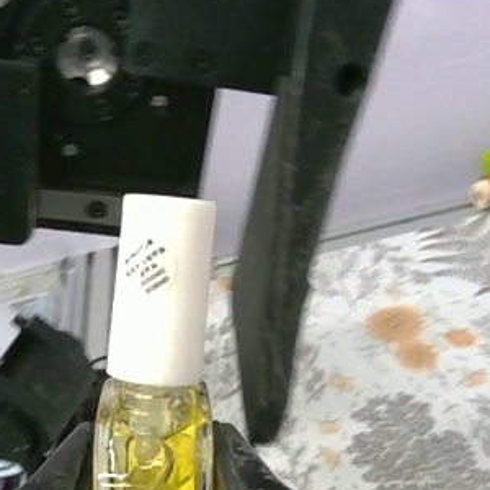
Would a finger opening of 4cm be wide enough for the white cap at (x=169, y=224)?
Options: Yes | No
Yes
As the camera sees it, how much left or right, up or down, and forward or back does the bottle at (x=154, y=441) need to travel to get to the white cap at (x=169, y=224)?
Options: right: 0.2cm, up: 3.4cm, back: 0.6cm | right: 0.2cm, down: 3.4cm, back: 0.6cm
right: 0.2cm, up: 3.4cm, back: 0.6cm
